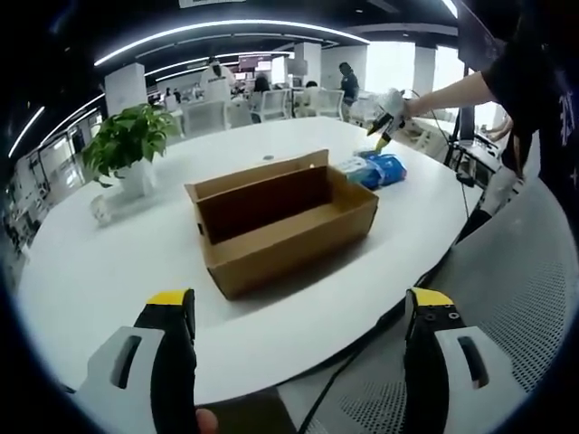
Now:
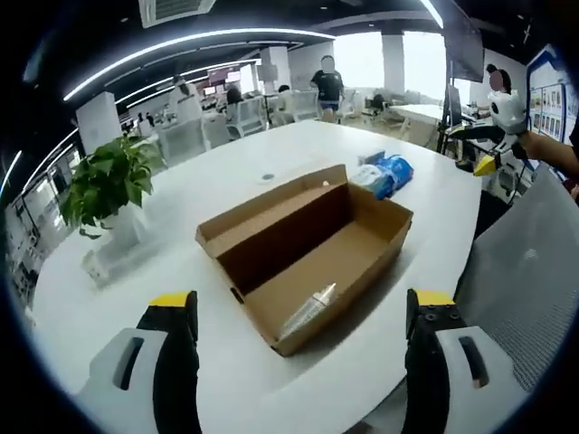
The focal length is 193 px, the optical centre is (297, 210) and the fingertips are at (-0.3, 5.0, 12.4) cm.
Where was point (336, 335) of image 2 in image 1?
[282, 290]
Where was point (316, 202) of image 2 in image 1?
[293, 176]
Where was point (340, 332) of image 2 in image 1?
[286, 289]
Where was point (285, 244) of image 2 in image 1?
[259, 207]
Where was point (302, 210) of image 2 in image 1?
[278, 179]
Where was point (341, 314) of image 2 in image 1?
[288, 270]
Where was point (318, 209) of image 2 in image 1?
[295, 183]
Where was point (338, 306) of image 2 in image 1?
[283, 256]
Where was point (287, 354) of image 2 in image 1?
[230, 297]
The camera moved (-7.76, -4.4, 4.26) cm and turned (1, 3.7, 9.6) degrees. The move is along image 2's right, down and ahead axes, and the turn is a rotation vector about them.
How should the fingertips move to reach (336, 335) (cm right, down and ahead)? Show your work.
Same point in image 1: (282, 290)
Lens distortion: too large to triangulate
Depth ≈ 22.7 cm
Right of the camera ≈ 5.4 cm
Down from the camera ≈ 17.9 cm
From the fingertips = (right, down, depth) - fingertips = (5.4, 17.9, 22.7) - (-0.3, 5.0, 12.4) = (5.7, 12.9, 10.3) cm
If I closed now, would that point be between the fingertips? no
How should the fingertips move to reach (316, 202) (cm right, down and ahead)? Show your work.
Same point in image 1: (293, 176)
Lens distortion: small
Corrected for the turn = (293, 176) rotated by (-1, -3.7, -9.6) degrees = (275, 181)
Disparity in x = 275 - 316 = -41 px
Pixels from centre = 275 - 297 = -22 px
Depth = (focal length * move right - pixels from centre * move ahead) / disparity = (193 * (-7.76) - (-22) * 4.26) / (-41) = (-1497.68 - (-93.72)) / (-41) = -1403.96 / (-41) = 34.2 cm
Right of the camera ≈ 3.3 cm
Down from the camera ≈ -1.3 cm
From the fingertips = (right, down, depth) - fingertips = (3.3, -1.3, 34.2) - (-0.3, 5.0, 12.4) = (3.6, -6.3, 21.8) cm
If I closed now, would that point be between the fingertips? no
